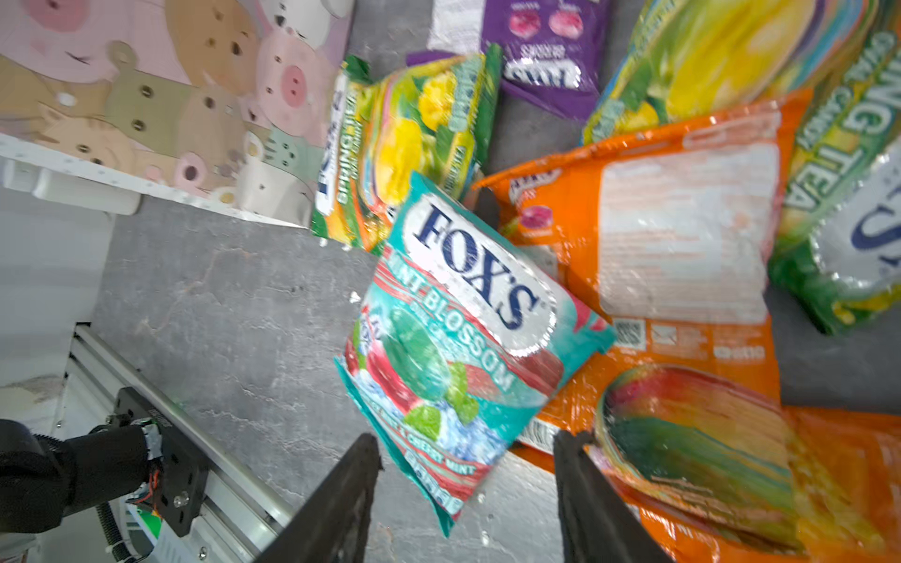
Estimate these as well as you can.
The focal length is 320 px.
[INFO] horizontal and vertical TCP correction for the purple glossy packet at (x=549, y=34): 5.0 centimetres to the right; 11.7 centimetres up
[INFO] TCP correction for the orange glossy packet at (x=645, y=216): 7.4 centimetres to the right; 4.9 centimetres up
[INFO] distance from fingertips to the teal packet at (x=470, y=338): 6.5 centimetres
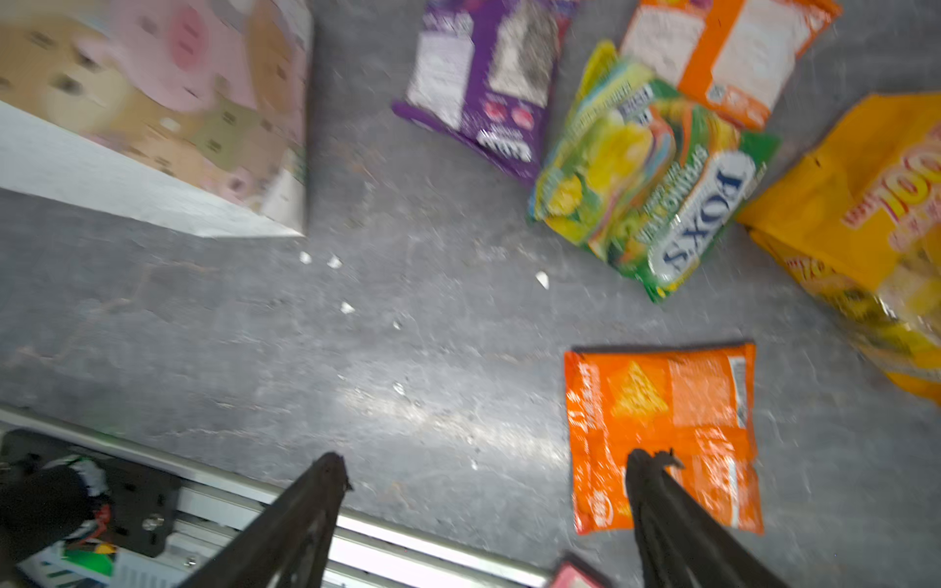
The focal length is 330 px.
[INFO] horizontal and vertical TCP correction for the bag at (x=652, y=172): 12.2 centimetres to the right; 4.6 centimetres up
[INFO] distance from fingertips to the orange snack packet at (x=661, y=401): 21.5 centimetres
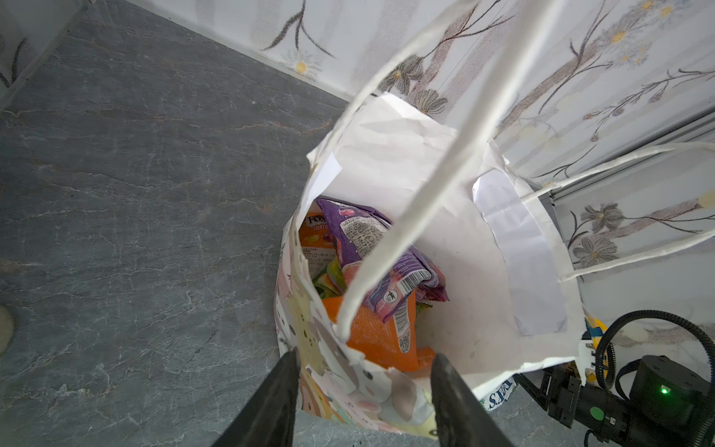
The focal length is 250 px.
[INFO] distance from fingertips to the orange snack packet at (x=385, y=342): 11.5 centimetres
